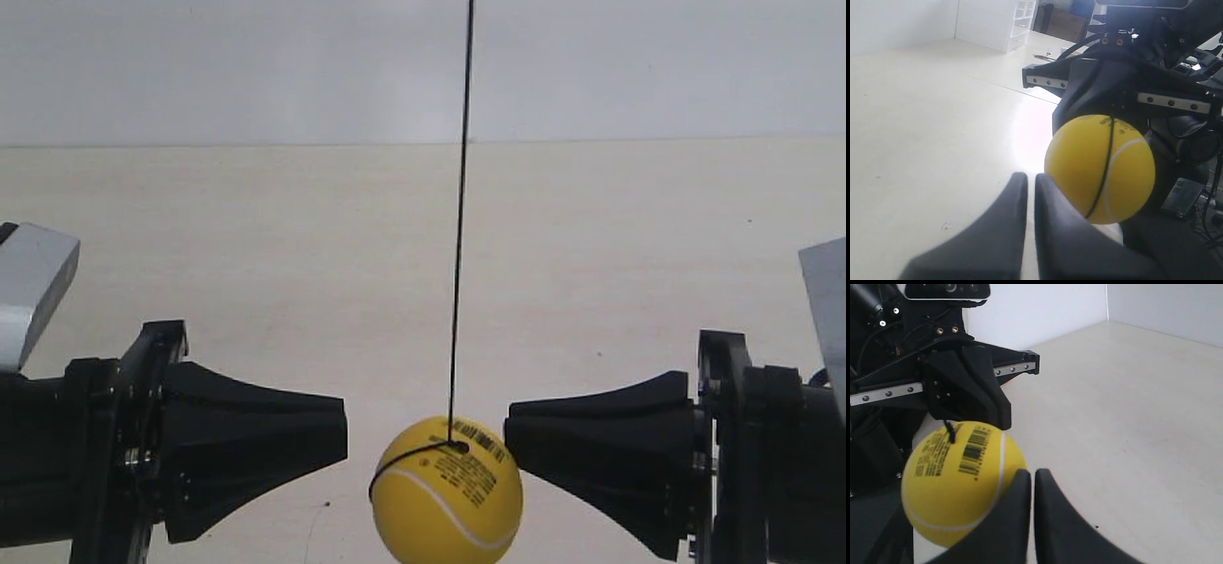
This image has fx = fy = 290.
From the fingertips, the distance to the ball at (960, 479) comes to 31 mm.
